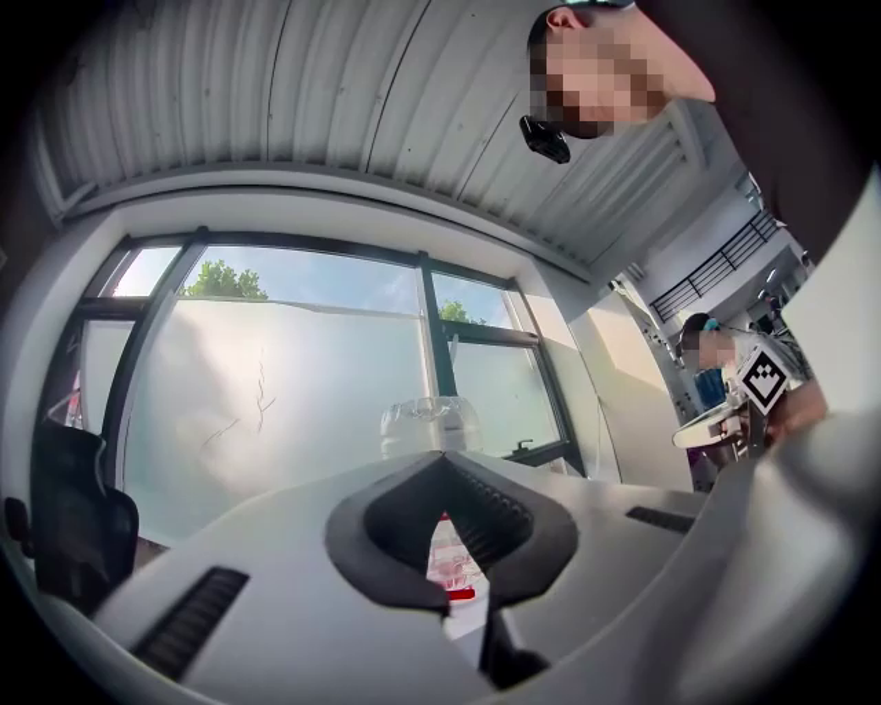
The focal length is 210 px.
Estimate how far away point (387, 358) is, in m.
1.071
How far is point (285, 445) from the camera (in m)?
0.701
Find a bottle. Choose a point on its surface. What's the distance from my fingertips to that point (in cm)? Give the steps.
Where the fingertips would meet: at (454, 447), depth ≈ 11.0 cm
Bottle: at (430, 420), depth ≈ 40.9 cm
Forward = object depth − fingertip depth = 40.9 − 11.0 = 29.9 cm
Right of the fingertips ≈ -2.9 cm
Down from the fingertips ≈ 8.7 cm
Distance = √(forward² + right² + down²) = √(29.9² + (-2.9)² + 8.7²) = 31.3 cm
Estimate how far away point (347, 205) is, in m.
1.082
